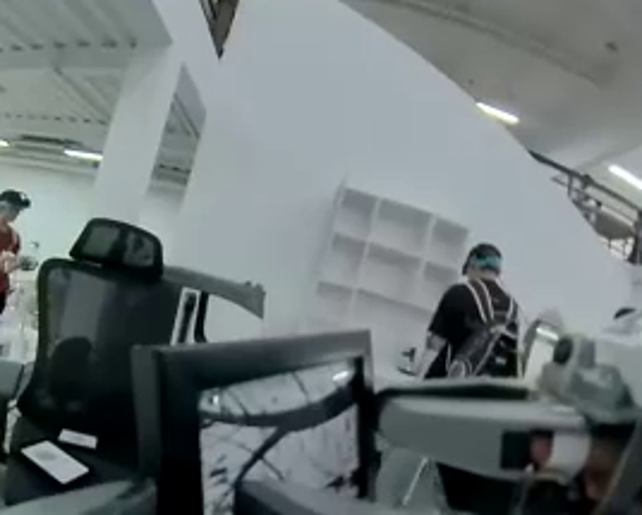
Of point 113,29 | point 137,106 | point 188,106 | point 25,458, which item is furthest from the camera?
point 188,106

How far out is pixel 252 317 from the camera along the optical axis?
1472 mm

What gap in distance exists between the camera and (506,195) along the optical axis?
298.2 cm

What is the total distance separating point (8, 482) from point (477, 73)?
7907mm

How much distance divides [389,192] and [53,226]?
4807mm

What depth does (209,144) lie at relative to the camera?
2.708 m

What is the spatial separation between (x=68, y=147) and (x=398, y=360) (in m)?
4.900

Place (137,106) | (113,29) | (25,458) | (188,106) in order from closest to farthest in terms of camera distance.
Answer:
(25,458) → (137,106) → (113,29) → (188,106)

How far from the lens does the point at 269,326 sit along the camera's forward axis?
254.6 centimetres

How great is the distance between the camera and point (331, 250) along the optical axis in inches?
101.24

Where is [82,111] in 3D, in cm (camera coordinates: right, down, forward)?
(-263.9, -183.9, 349.3)

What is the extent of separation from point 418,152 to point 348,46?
103.6 centimetres

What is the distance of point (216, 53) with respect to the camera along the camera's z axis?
108.80 inches

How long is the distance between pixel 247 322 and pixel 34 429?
0.916 meters

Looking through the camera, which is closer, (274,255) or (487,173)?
(274,255)

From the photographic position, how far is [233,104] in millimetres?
2763

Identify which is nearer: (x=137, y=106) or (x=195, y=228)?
(x=137, y=106)

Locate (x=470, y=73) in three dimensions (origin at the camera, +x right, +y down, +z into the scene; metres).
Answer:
(2.817, -3.262, 6.488)

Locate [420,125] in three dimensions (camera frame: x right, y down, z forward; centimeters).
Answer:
(80.5, -102.3, 293.2)

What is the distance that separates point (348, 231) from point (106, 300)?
177.9cm

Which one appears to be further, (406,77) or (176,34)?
(406,77)

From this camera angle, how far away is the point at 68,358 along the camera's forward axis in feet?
3.226

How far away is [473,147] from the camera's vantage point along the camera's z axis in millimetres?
2984
